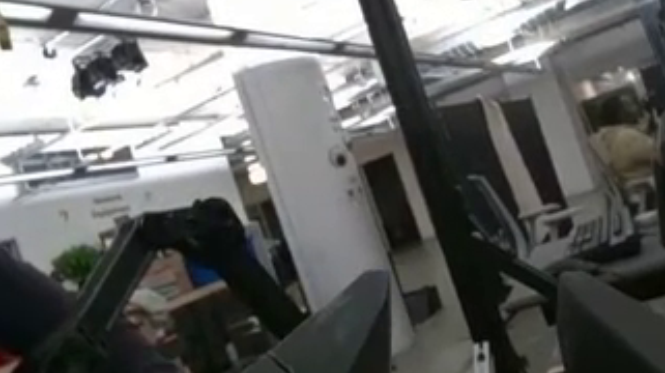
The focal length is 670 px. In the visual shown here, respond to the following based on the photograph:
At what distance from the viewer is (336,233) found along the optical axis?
4.367m

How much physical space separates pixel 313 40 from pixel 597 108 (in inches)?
81.27

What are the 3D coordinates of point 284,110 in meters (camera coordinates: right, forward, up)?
(-0.290, 4.363, 0.484)

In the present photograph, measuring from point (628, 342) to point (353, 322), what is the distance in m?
0.034

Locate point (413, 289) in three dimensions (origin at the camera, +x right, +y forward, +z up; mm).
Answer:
(575, 4700, -716)

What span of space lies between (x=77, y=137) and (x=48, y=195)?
444 mm

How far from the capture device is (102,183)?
4.999 meters

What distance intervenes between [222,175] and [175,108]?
593 mm

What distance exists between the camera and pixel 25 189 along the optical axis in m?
4.863

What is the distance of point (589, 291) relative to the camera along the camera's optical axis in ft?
0.307

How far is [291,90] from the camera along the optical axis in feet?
14.339

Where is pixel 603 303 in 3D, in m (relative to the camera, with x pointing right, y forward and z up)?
(0.037, 0.089, -0.016)

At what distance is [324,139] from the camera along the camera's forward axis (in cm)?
438.1

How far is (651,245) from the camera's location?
1153 mm

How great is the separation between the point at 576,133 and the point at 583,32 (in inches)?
28.79

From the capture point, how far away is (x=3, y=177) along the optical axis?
4.828 metres

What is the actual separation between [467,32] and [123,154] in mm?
2641

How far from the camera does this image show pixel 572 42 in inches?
184.18
